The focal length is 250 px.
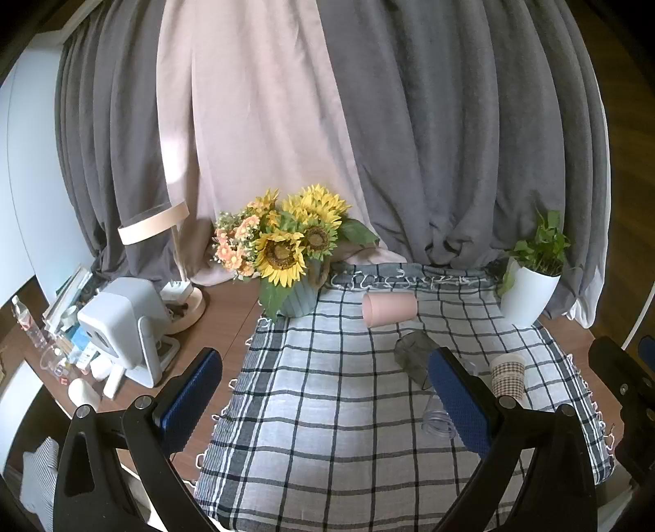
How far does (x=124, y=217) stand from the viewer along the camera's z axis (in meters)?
0.562

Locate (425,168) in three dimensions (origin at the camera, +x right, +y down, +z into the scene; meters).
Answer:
(0.222, -0.242, 0.488)

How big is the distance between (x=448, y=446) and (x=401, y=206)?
0.497 metres

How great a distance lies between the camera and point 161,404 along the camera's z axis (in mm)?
65

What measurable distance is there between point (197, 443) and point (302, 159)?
1.979 ft

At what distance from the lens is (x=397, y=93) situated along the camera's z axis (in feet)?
1.260

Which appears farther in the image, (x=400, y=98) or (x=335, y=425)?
(x=400, y=98)

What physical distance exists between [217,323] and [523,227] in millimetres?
823

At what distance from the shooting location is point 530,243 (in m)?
0.396

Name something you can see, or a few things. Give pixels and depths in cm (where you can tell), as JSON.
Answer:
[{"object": "pink cup", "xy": [389, 308], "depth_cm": 50.1}, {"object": "lamp", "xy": [179, 262], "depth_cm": 64.1}, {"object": "clear cup", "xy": [439, 419]}, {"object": "dark translucent cup", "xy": [414, 355], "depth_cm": 38.7}]

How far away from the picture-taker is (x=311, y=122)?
1.500 ft

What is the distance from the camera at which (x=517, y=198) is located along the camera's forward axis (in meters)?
0.464

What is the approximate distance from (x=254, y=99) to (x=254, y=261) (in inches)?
14.66

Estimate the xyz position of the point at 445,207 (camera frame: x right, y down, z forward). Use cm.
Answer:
(28.9, -16.8, 53.9)

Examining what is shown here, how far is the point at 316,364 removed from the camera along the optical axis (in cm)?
44.7

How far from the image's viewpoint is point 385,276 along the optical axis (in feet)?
2.107

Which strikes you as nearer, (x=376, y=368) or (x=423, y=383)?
(x=423, y=383)

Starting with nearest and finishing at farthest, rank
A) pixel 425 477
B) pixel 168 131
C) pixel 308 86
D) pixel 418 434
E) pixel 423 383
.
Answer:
pixel 425 477
pixel 418 434
pixel 423 383
pixel 308 86
pixel 168 131
